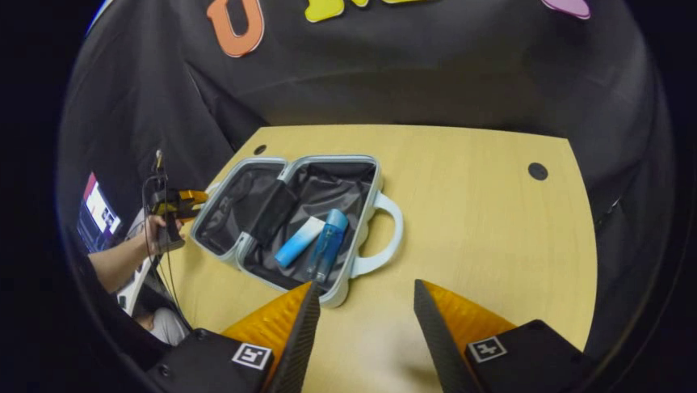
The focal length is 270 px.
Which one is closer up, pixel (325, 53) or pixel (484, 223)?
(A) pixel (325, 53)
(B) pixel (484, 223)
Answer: B
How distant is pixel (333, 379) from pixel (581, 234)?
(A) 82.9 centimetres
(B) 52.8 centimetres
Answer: B
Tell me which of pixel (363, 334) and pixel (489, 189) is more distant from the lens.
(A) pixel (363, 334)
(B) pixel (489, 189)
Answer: B
